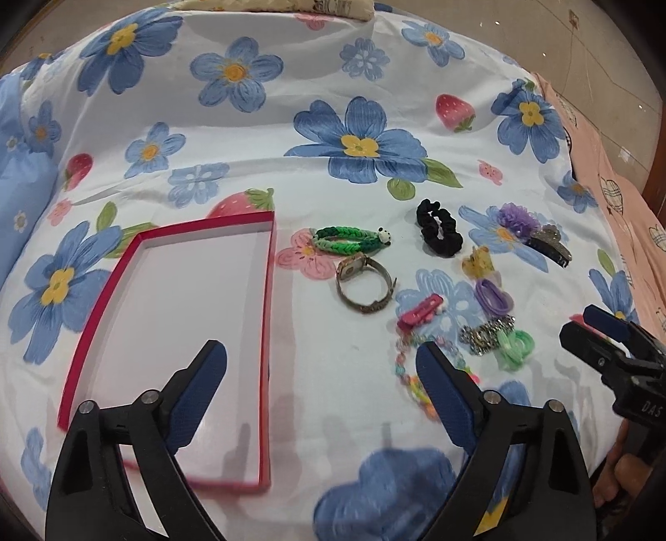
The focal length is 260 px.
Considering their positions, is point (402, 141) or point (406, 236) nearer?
point (406, 236)

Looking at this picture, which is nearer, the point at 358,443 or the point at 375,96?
the point at 358,443

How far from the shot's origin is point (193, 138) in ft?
1.343

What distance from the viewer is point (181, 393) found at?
0.070m

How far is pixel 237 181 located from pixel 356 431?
15.06 inches

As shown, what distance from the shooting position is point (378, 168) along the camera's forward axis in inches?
16.22

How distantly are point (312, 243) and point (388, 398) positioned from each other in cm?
18.9

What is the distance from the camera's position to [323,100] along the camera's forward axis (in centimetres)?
43.9

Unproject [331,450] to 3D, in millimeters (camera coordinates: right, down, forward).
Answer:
(7, 122, 148)

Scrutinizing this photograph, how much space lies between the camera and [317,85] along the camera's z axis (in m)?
0.421

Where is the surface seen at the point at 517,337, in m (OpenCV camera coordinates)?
(0.191, 0.062, 0.192)

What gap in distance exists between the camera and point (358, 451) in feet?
0.480

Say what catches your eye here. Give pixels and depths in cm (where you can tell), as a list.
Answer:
- green woven bracelet (349, 241)
- wristwatch (364, 283): 25.8 cm
- black scrunchie (438, 232): 29.8 cm
- pink clip (421, 310): 22.9 cm
- purple clip (493, 293): 23.4 cm
- shallow red tray (264, 315): 20.1 cm

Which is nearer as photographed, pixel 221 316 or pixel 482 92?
pixel 221 316

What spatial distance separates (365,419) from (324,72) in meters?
0.577

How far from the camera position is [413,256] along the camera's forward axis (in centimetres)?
28.1

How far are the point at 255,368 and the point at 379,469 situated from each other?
12.3cm

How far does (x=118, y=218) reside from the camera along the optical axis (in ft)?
1.100
